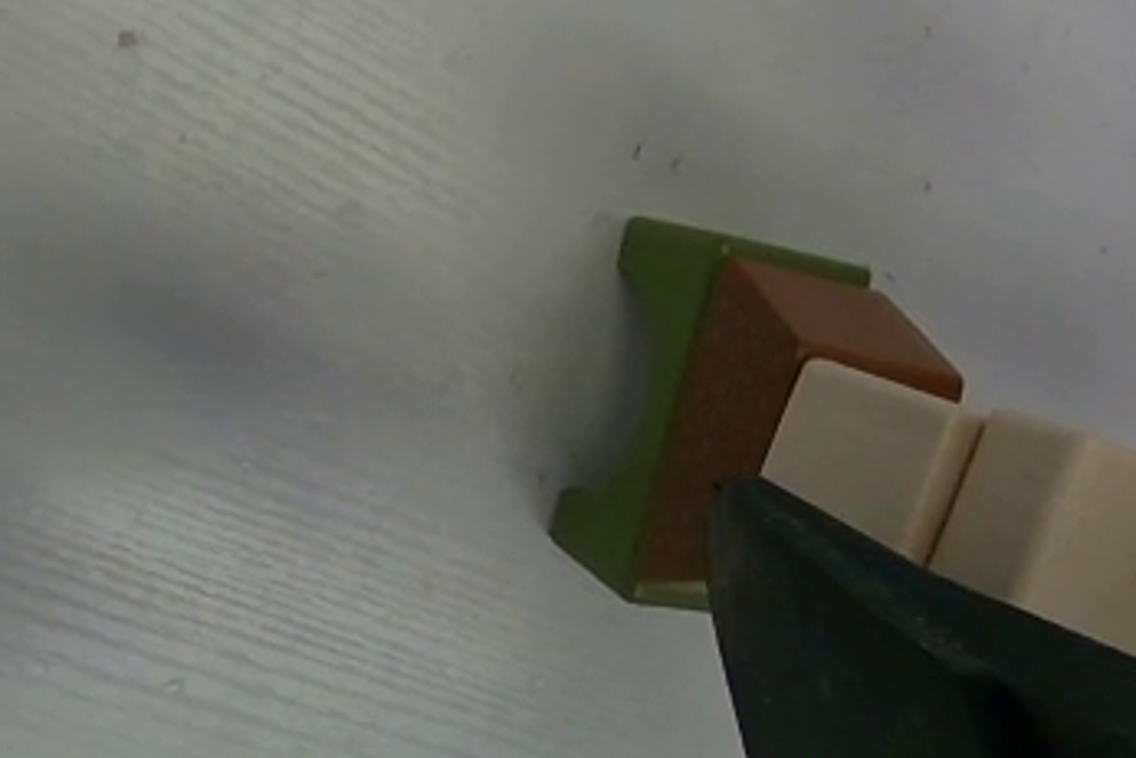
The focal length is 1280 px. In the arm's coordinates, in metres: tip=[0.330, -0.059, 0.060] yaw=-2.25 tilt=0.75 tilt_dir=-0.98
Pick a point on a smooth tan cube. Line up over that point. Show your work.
Smooth tan cube: at (1114, 543)
Going straight down, the gripper lands at: (219, 456)
Offset right in the image ≈ 0.082 m
Offset up in the image ≈ 0.006 m (measured in the arm's xy plane; from this camera angle, the point appears below the landing spot)
Image right, in the arm's axes = (cos(yaw), sin(yaw)) = (cos(-2.25), sin(-2.25)) = (-0.628, -0.778)
Image up, in the arm's axes = (-sin(yaw), cos(yaw)) = (0.778, -0.628)
Move = offset right * image right + offset up * image up = 0.082 * (-0.628, -0.778) + 0.006 * (0.778, -0.628) = (-0.047, -0.068) m
Goal = tip + move = (0.330, -0.059) + (-0.047, -0.068) = (0.283, -0.127) m
Length of the move = sqrt((-0.047)^2 + (-0.068)^2) = 0.083 m
Lined up before moving (within 0.02 m)? 0.083 >= 0.02, so no
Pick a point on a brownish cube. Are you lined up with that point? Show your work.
Brownish cube: at (776, 319)
Going straight down, the gripper lands at: (219, 456)
Offset right in the image ≈ 0.071 m
Offset up in the image ≈ 0.025 m
Image right, in the arm's axes = (cos(yaw), sin(yaw)) = (cos(-2.25), sin(-2.25)) = (-0.628, -0.778)
Image up, in the arm's axes = (-sin(yaw), cos(yaw)) = (0.778, -0.628)
Move = offset right * image right + offset up * image up = 0.071 * (-0.628, -0.778) + 0.025 * (0.778, -0.628) = (-0.025, -0.071) m
Goal = tip + move = (0.330, -0.059) + (-0.025, -0.071) = (0.305, -0.130) m
Length of the move = sqrt((-0.025)^2 + (-0.071)^2) = 0.075 m
Lined up (within 0.02 m)? 0.075 >= 0.02, so no
